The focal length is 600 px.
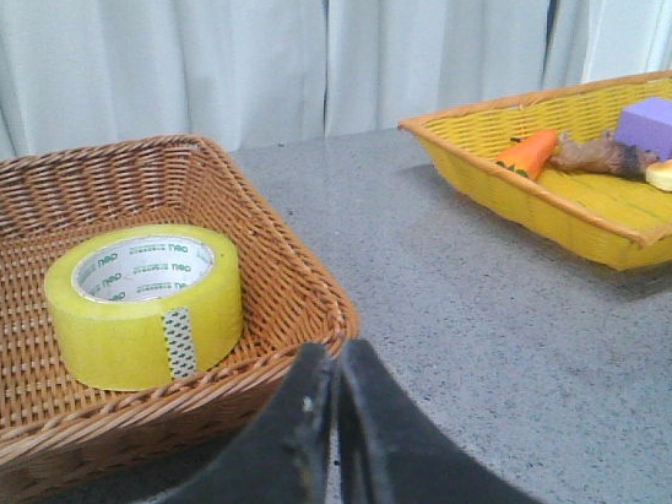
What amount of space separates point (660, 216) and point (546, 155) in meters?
0.12

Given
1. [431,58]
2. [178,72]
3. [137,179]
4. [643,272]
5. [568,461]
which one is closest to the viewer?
[568,461]

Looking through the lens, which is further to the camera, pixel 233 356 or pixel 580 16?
pixel 580 16

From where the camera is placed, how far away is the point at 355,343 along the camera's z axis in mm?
112

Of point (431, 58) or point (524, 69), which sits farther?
point (524, 69)

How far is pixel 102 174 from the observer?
52.6 cm

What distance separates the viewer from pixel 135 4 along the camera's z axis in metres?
0.61

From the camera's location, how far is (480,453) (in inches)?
12.75

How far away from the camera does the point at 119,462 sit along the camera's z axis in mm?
303

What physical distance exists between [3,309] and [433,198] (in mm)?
386

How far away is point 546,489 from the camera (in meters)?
0.30

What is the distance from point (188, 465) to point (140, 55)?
46.6cm

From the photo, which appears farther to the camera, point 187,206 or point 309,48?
point 309,48

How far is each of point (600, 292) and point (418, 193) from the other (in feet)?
0.70

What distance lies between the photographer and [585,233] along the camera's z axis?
1.439ft

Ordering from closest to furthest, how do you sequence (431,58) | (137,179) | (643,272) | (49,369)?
1. (49,369)
2. (643,272)
3. (137,179)
4. (431,58)

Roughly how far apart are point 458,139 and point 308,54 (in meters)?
0.20

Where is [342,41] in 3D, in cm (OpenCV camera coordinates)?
(0.8, -24.4, 69.6)

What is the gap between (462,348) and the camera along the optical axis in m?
0.40

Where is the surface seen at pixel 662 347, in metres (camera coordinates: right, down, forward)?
(0.212, 0.062, 0.399)

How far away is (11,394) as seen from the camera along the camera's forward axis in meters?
0.34

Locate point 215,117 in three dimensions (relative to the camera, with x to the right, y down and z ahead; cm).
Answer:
(-14.3, -16.0, 71.2)
